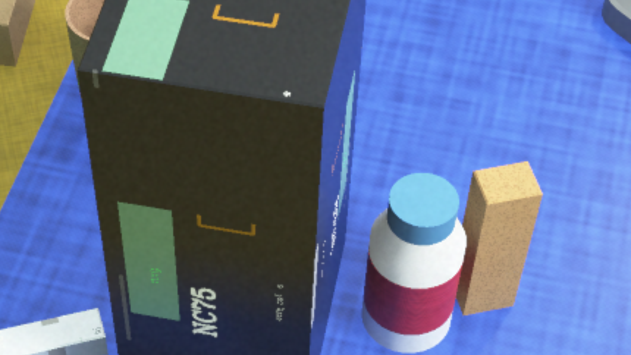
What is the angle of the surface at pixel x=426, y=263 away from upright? 26 degrees
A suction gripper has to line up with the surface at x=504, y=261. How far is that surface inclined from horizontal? 90 degrees
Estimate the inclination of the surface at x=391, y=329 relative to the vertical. 1 degree
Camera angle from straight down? 40 degrees
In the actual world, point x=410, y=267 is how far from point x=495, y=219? 4cm
